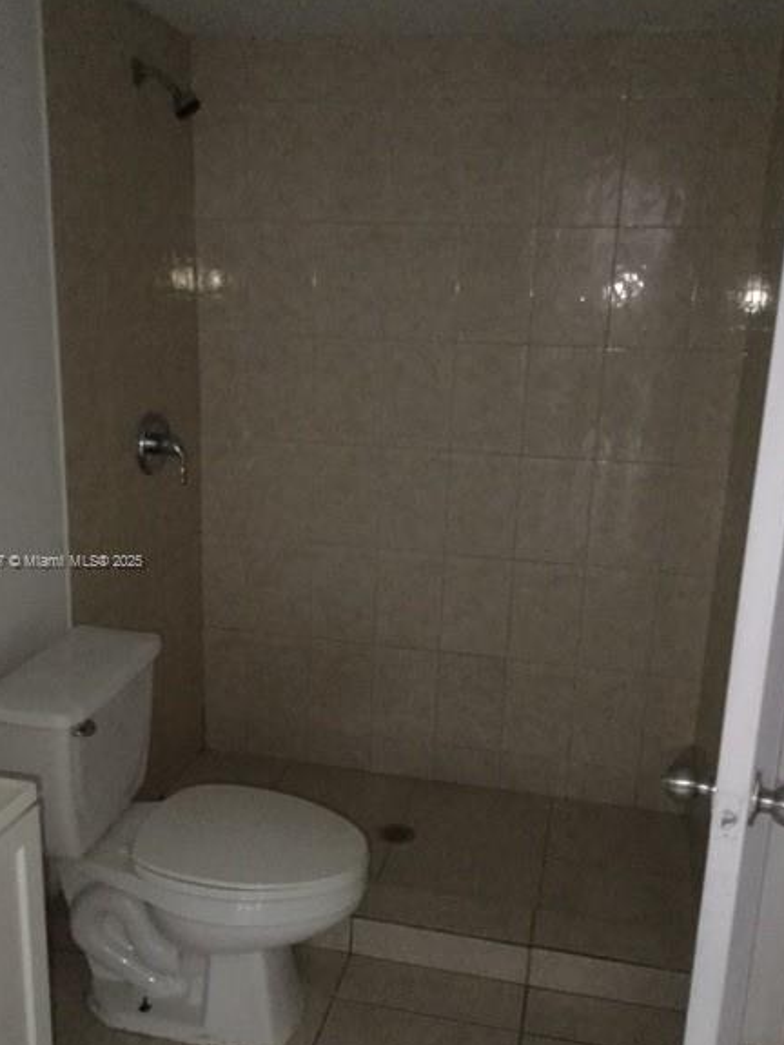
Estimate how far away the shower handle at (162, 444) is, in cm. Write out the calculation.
Edge pixels: (151, 412), (151, 474)
Physical size ≈ 16.6 cm
Apparent size = 474 − 412 = 62 px
Focal length ≈ 1040 px
Depth = focal length × physical size / apparent size = 1040 × 16.6 / 62 = 278.5 cm
